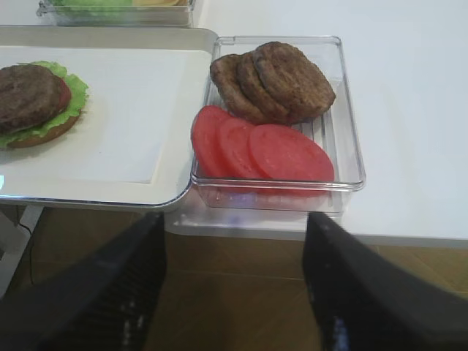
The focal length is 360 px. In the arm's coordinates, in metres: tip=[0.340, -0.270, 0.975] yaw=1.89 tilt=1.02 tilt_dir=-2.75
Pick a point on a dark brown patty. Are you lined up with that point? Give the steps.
Dark brown patty: pixel (30, 88)
Going straight down, the gripper lands at: (259, 337)
Gap right in the image ~ -0.211 m
Gap up in the image ~ 0.216 m
Image right, in the arm's axes = (cos(yaw), sin(yaw)) = (cos(1.89), sin(1.89)) = (-0.314, 0.949)
Image up, in the arm's axes = (-sin(yaw), cos(yaw)) = (-0.949, -0.314)
Move = gap right * image right + gap up * image up = -0.211 * (-0.314, 0.949) + 0.216 * (-0.949, -0.314) = (-0.139, -0.268) m
Target = tip + move = (0.340, -0.270) + (-0.139, -0.268) = (0.201, -0.538) m
Distance to move = sqrt((-0.139)**2 + (-0.268)**2) = 0.302 m
Lined up (within 0.02 m)? 0.302 >= 0.02, so no
